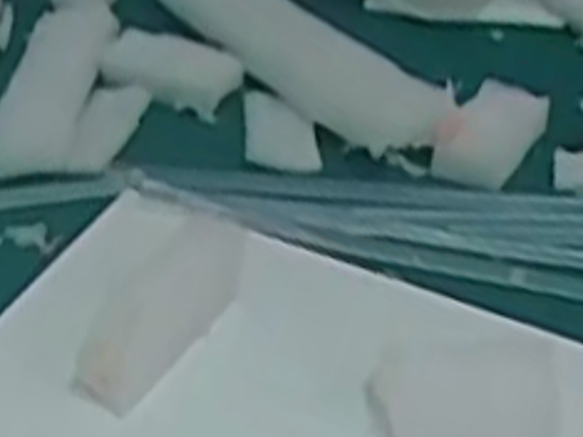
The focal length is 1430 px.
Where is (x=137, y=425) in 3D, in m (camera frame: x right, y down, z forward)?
(-0.051, 0.069, 0.472)

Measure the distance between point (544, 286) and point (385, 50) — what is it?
0.450 feet

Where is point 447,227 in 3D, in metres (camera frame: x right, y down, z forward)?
(0.062, 0.003, 0.565)

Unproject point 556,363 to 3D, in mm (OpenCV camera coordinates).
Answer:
(92, 50, 494)

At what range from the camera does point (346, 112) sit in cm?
60.8

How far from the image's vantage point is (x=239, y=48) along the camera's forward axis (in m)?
0.650

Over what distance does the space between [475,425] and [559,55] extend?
9.89 inches

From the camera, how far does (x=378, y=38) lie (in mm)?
633

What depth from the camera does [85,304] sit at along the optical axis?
505 millimetres

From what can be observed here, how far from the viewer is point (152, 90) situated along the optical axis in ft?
2.081

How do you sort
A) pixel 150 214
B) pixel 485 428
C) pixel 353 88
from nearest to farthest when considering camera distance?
pixel 485 428
pixel 150 214
pixel 353 88

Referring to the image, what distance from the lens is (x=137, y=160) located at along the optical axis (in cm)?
59.0

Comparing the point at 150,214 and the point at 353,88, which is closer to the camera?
the point at 150,214

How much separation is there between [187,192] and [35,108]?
0.284 feet

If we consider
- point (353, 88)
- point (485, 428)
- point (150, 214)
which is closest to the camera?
point (485, 428)

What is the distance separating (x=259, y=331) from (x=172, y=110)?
157 mm

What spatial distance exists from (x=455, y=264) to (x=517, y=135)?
0.311 ft

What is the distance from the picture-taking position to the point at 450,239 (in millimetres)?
561

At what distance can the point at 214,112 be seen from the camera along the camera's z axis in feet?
2.070

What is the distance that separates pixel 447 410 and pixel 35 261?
0.176m

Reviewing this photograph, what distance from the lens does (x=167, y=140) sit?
0.606 meters

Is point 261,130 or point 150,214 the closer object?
point 150,214
